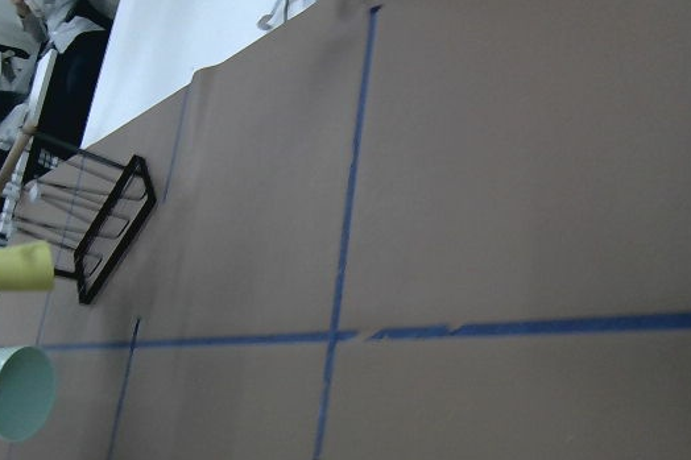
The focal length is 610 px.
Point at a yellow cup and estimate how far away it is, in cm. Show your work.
Position in the image: (20, 268)
Edge pixels: (16, 245), (19, 290)
Apparent size = sqrt((19 - 16)^2 + (290 - 245)^2) = 45 px
Physical size ≈ 6.4 cm
Distance = focal length * physical size / apparent size = 610 * 6.4 / 45 = 86.8 cm
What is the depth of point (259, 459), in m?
0.568
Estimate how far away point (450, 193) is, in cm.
48.4
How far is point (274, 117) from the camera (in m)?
0.710
